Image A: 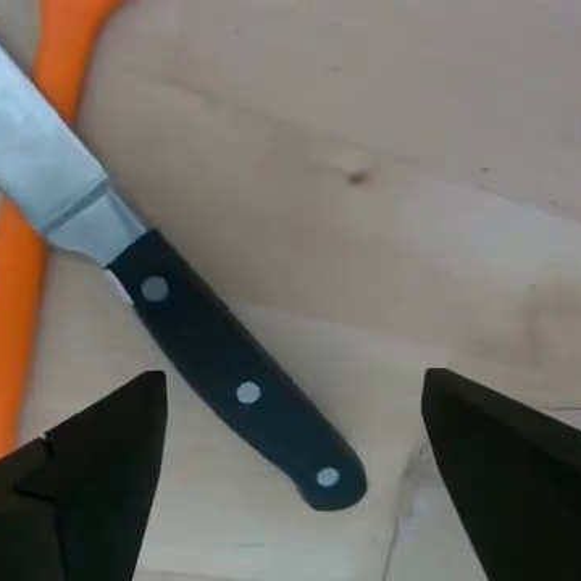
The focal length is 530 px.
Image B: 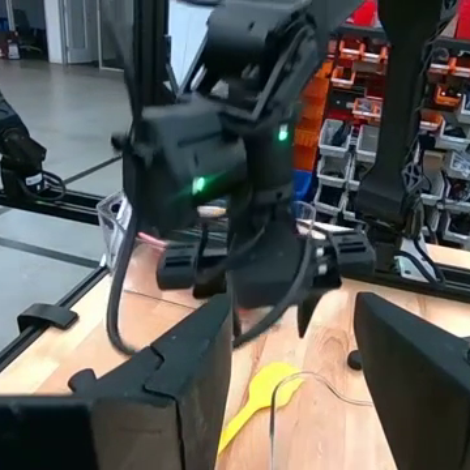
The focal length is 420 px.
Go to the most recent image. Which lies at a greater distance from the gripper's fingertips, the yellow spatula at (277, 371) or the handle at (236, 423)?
yellow spatula
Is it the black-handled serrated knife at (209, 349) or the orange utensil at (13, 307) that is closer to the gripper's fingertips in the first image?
black-handled serrated knife
